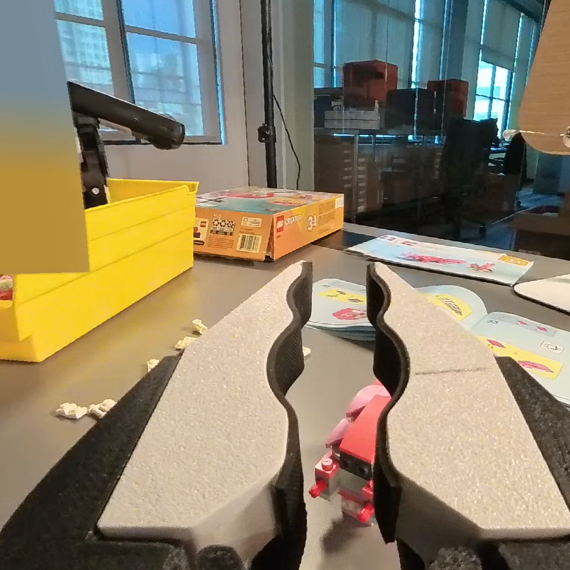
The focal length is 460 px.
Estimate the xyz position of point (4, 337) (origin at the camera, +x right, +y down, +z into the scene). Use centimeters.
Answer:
(-19.0, 3.9, 34.6)

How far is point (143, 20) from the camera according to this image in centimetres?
330.9

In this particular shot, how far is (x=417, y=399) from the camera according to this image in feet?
0.267

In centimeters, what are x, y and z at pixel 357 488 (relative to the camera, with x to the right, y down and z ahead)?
(3.2, 8.8, 19.0)

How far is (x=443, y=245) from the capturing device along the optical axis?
26.56 inches

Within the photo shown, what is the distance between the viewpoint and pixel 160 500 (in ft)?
0.226

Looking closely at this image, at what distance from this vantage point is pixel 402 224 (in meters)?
4.327

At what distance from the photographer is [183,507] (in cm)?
6.7

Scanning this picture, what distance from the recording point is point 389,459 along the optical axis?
71 millimetres

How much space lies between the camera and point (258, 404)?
84 mm

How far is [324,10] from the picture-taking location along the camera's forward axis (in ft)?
14.421
